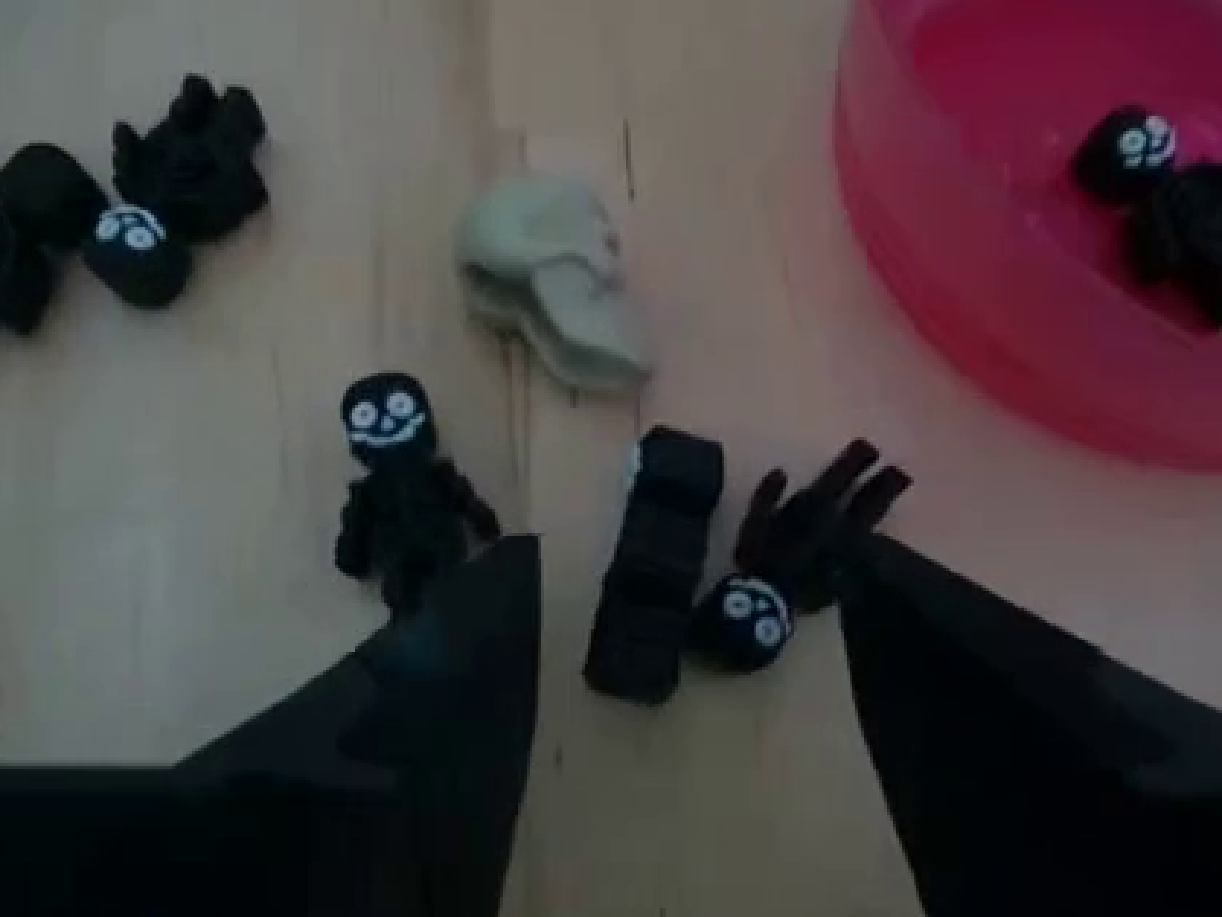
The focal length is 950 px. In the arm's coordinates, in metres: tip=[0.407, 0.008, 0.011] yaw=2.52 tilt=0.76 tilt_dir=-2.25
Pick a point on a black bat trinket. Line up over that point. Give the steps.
Black bat trinket: at (720, 583)
Spot straight below the gripper: (682, 585)
Error right in the image ≈ 0.006 m
Error up in the image ≈ 0.003 m
Image right, in the arm's axes = (cos(yaw), sin(yaw)) = (cos(2.52), sin(2.52)) = (-0.813, 0.582)
Image up, in the arm's axes = (-sin(yaw), cos(yaw)) = (-0.582, -0.813)
Move = error right × image right + error up × image up = 0.006 × (-0.813, 0.582) + 0.003 × (-0.582, -0.813) = (-0.007, 0.001) m
Target = tip + move = (0.407, 0.008) + (-0.007, 0.001) = (0.400, 0.009) m
Distance to move = √((-0.007)² + 0.001²) = 0.007 m
Lined up already (within 0.02 m)? 0.007 < 0.02, so yes
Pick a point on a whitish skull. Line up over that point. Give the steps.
Whitish skull: at (562, 278)
Spot straight below the gripper: (682, 585)
Error right in the image ≈ -0.015 m
Error up in the image ≈ 0.040 m
Image right, in the arm's axes = (cos(yaw), sin(yaw)) = (cos(2.52), sin(2.52)) = (-0.813, 0.582)
Image up, in the arm's axes = (-sin(yaw), cos(yaw)) = (-0.582, -0.813)
Move = error right × image right + error up × image up = -0.015 × (-0.813, 0.582) + 0.040 × (-0.582, -0.813) = (-0.011, -0.041) m
Target = tip + move = (0.407, 0.008) + (-0.011, -0.041) = (0.396, -0.033) m
Distance to move = √((-0.011)² + (-0.041)²) = 0.042 m
Lined up already (within 0.02 m)? 0.042 ≥ 0.02, so no
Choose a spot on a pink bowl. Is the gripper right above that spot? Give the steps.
Pink bowl: at (1171, 176)
Spot straight below the gripper: (682, 585)
Error right in the image ≈ 0.072 m
Error up in the image ≈ 0.060 m
Image right, in the arm's axes = (cos(yaw), sin(yaw)) = (cos(2.52), sin(2.52)) = (-0.813, 0.582)
Image up, in the arm's axes = (-sin(yaw), cos(yaw)) = (-0.582, -0.813)
Move = error right × image right + error up × image up = 0.072 × (-0.813, 0.582) + 0.060 × (-0.582, -0.813) = (-0.093, -0.007) m
Target = tip + move = (0.407, 0.008) + (-0.093, -0.007) = (0.314, 0.001) m
Distance to move = √((-0.093)² + (-0.007)²) = 0.093 m
Lined up (within 0.02 m)? 0.093 ≥ 0.02, so no
